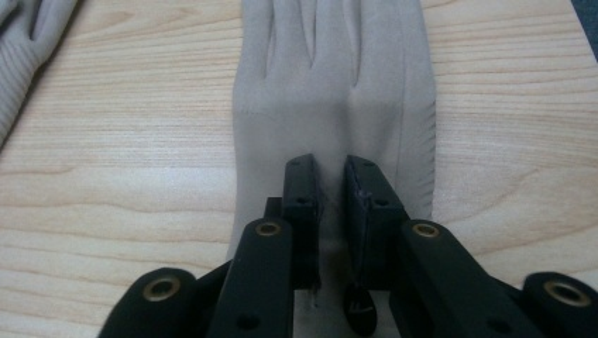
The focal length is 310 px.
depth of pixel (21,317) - 4.4 inches
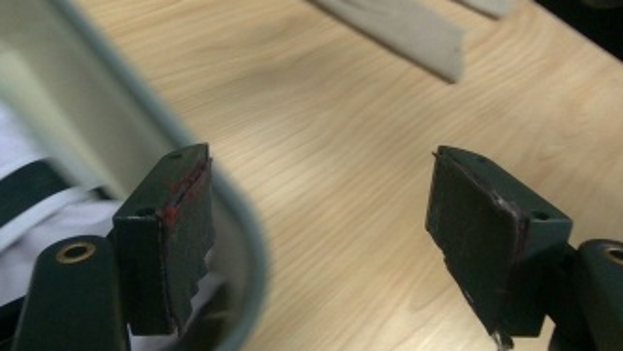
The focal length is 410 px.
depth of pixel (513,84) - 15.3 inches
